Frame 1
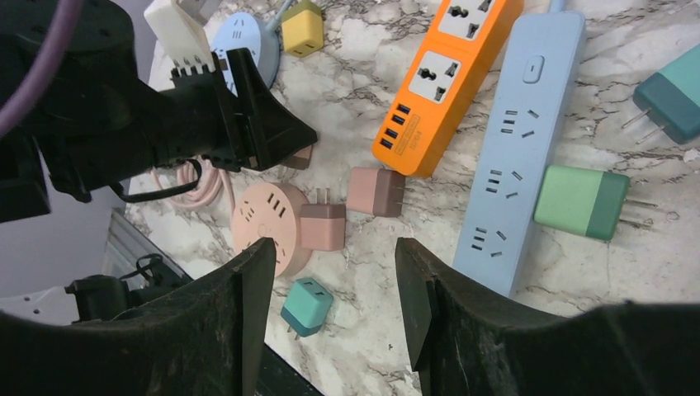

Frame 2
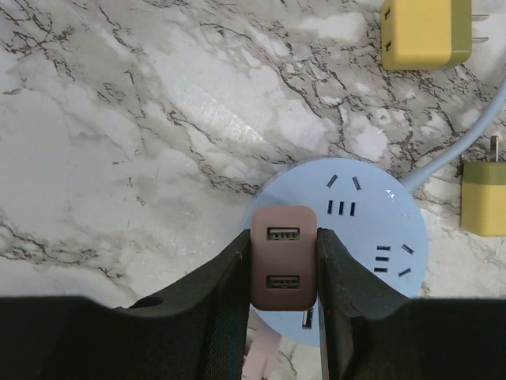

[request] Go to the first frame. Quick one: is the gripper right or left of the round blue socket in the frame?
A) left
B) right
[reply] B
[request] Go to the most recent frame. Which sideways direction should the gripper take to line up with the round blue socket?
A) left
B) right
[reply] B
